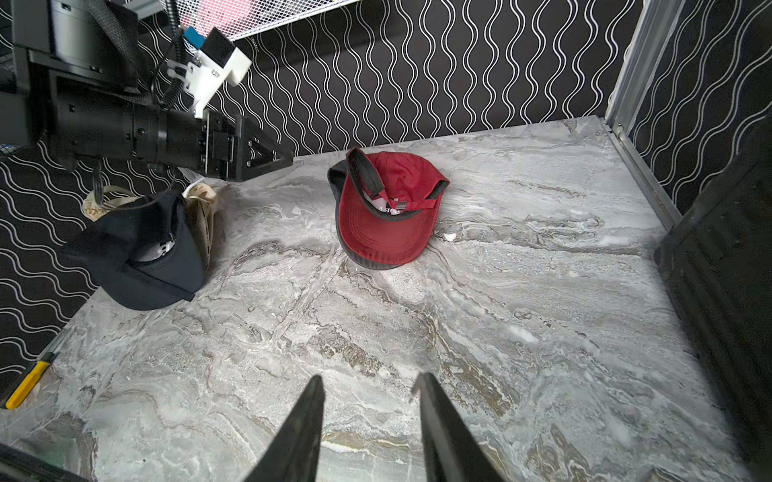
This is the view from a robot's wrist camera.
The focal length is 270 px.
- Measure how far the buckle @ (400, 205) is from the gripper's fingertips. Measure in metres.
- 0.426 m
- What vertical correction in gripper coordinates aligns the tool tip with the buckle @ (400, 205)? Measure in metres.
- 0.091 m down
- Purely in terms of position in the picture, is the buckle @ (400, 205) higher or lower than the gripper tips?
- higher
